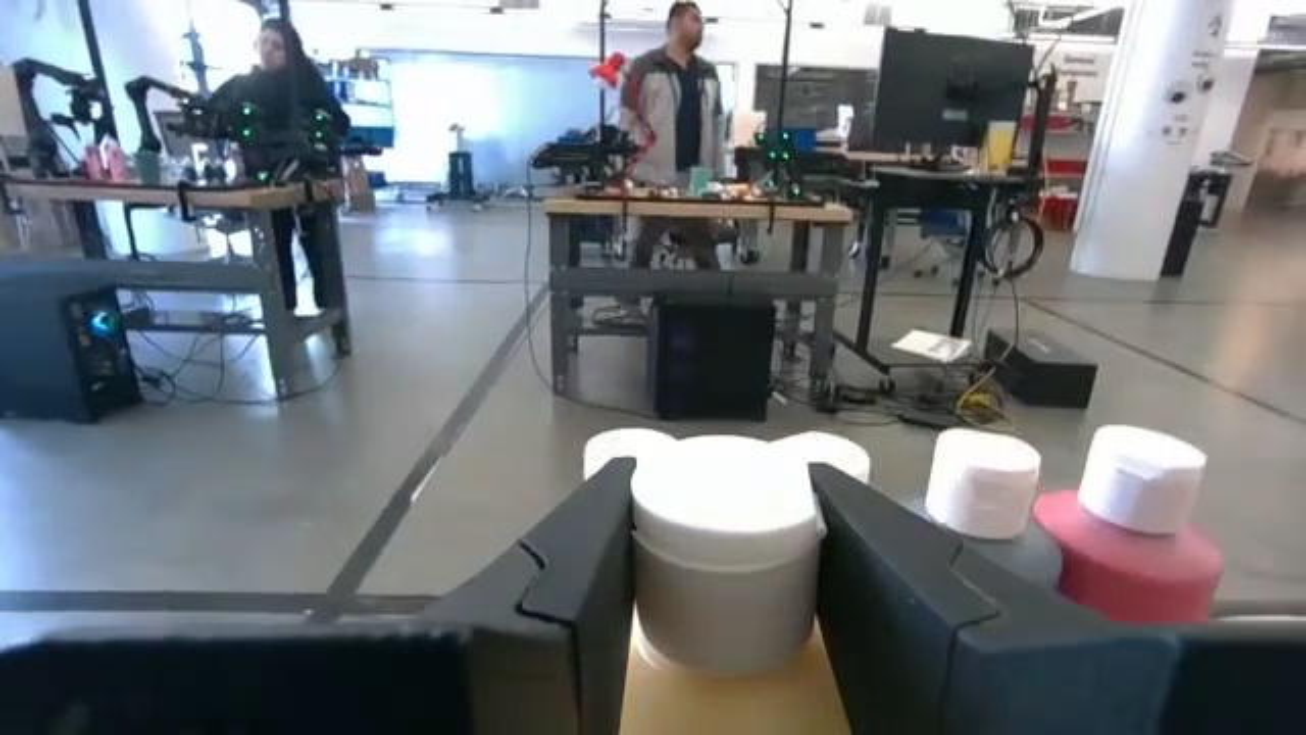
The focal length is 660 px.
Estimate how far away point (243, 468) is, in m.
2.165
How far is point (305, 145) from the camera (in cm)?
291.6
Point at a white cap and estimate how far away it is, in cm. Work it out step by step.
Position in the image: (1145, 466)
Opposite edges: (1127, 526), (1154, 432)
Size in pixels = sqrt((1154 - 1127)**2 + (526 - 432)**2) = 98 px
True size ~ 3.0 cm
Depth = focal length * true size / size in pixels = 660 * 3.0 / 98 = 20.2 cm
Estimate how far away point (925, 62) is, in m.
2.595
